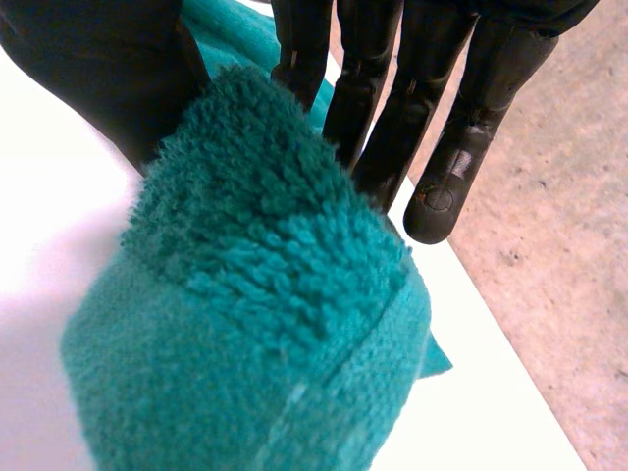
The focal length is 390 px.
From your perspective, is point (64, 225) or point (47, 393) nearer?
point (47, 393)

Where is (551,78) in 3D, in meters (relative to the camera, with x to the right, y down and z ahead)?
(0.366, -0.234, 0.580)

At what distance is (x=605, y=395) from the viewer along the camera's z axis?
1.730 feet

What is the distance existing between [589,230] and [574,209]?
3.5 cm

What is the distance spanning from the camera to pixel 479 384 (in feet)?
1.28

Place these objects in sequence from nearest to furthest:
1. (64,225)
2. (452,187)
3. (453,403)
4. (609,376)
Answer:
(452,187) → (64,225) → (453,403) → (609,376)

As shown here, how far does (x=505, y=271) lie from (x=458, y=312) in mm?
187

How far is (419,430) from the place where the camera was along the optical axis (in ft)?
0.85

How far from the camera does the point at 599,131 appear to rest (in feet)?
1.79

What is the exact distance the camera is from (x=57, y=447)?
4.43 inches

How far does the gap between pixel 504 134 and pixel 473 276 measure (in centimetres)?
23.3

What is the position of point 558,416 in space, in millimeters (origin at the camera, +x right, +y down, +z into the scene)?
(361, 268, 556)

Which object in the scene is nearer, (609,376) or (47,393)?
(47,393)

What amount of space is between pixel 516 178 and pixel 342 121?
0.56 meters

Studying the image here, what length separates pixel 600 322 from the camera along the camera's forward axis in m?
0.53

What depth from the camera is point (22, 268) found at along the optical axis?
130 millimetres

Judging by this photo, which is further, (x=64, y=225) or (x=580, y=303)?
(x=580, y=303)

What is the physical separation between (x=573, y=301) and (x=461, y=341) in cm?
25.3

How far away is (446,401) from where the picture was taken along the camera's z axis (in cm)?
31.1

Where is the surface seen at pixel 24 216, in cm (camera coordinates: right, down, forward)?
(-10.5, -0.6, 14.0)

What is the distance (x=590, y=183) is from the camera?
548 mm

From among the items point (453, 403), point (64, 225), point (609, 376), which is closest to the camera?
point (64, 225)

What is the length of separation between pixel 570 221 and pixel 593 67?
224 mm
